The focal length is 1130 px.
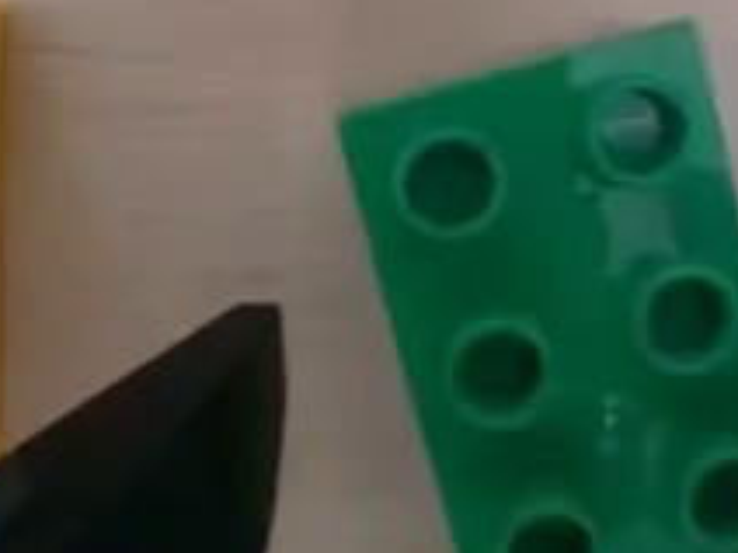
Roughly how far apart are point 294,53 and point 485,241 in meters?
0.031

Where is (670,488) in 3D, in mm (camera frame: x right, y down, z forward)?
(26, 18, 99)

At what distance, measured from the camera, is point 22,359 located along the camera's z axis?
0.117m

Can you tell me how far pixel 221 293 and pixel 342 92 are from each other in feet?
0.079

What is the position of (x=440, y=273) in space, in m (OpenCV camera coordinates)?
(0.006, 0.000, 0.097)

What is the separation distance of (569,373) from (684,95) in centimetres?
2.6

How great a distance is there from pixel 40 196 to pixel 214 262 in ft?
0.060

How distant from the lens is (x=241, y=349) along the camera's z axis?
3.63 inches

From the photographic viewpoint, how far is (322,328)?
117mm

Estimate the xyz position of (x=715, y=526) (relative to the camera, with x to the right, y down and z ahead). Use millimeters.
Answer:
(30, 22, 98)

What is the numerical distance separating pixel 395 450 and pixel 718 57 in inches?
2.07

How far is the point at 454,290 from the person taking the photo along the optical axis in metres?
0.097

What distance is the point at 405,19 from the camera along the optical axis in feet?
0.365

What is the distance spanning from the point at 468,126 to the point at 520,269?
0.043 feet

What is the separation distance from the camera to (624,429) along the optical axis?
98 millimetres

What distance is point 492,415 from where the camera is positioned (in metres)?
0.097

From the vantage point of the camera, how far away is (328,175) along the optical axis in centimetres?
11.4

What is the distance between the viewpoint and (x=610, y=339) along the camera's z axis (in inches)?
3.82
